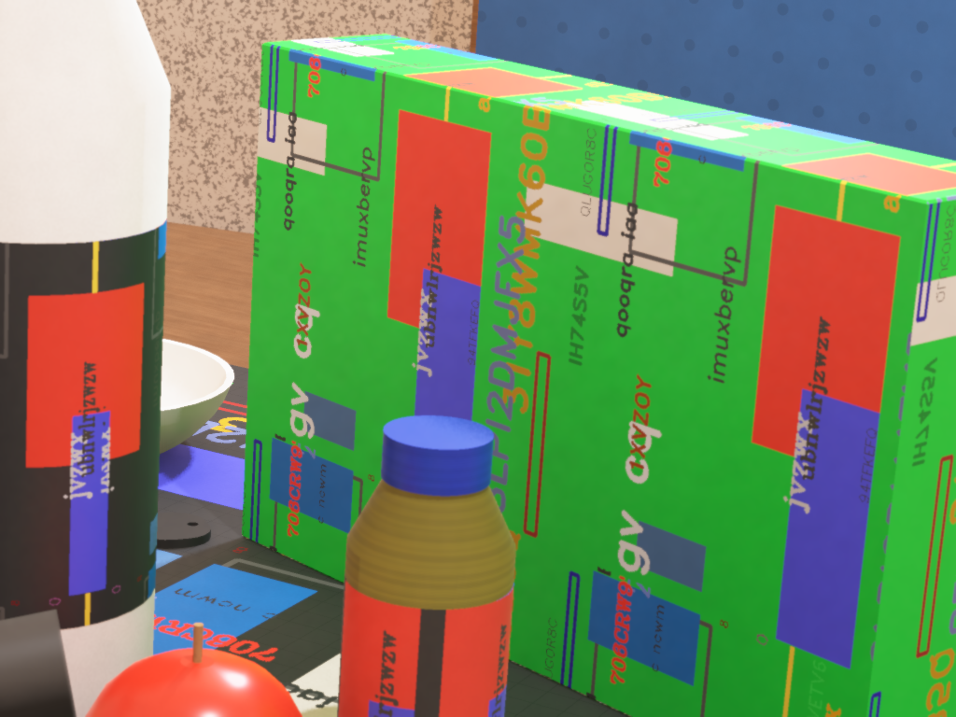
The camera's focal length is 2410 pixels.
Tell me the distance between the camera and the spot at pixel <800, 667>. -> Around 680 millimeters.
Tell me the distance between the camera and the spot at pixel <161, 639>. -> Around 767 millimeters.
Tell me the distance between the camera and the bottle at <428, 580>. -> Around 639 millimeters.
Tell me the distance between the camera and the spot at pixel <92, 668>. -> Around 676 millimeters.
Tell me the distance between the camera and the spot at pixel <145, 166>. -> Around 649 millimeters.
